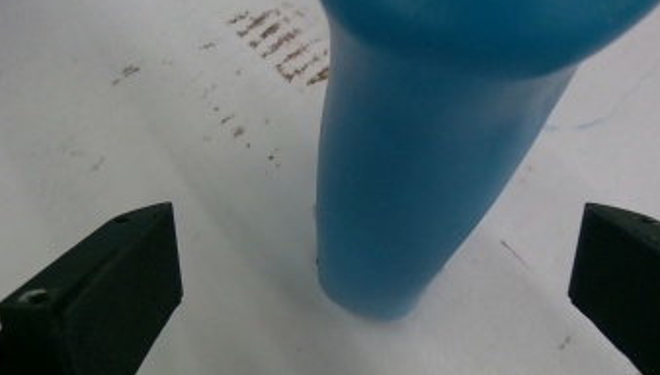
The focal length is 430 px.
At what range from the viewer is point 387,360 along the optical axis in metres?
0.162

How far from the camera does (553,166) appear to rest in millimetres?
202

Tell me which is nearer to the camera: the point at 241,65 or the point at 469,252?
the point at 469,252

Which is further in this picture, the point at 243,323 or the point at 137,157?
the point at 137,157

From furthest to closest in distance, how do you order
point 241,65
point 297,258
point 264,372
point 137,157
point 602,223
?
point 241,65
point 137,157
point 297,258
point 264,372
point 602,223

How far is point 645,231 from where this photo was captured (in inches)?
3.12

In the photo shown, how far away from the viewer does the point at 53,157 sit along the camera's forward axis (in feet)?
0.672

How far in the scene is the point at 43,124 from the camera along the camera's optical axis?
21.4 cm

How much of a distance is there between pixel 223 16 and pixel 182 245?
142 millimetres

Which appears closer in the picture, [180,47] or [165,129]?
[165,129]

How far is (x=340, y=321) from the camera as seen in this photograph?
0.169 meters

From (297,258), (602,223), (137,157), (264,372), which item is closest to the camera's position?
(602,223)

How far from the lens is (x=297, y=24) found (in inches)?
9.74

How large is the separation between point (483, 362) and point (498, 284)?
33 millimetres

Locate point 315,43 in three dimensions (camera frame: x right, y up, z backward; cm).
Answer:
(-0.8, 8.1, -24.0)

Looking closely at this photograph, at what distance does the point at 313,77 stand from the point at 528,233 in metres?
0.132

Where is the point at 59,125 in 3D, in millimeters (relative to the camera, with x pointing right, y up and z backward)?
(-135, 31, -213)

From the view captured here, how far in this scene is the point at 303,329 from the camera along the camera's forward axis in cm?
16.8

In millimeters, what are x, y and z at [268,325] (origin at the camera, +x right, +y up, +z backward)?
(-24, -55, -168)

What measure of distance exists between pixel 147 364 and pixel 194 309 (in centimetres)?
2.6

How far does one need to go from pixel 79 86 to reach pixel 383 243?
0.196 meters

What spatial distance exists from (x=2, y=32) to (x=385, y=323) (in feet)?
0.867

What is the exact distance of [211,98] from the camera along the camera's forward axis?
22.2cm
